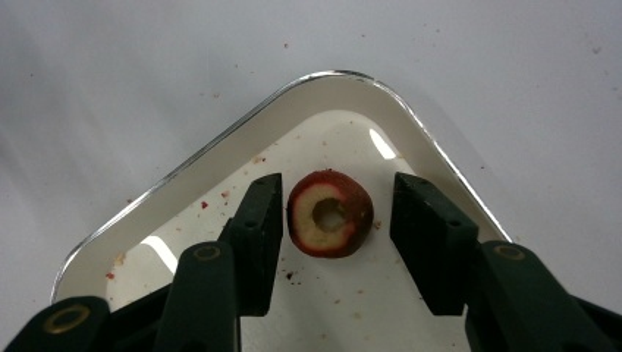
Question: What's the depth to the cored fruit slice? In millimeters, please. Format: JSON
Answer: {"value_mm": 102}

Question: From the camera, how far is the white tray at [242, 140]? In millimeters, please. Format: JSON
Answer: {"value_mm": 115}

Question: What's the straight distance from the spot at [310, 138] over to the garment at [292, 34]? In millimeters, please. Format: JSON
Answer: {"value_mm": null}

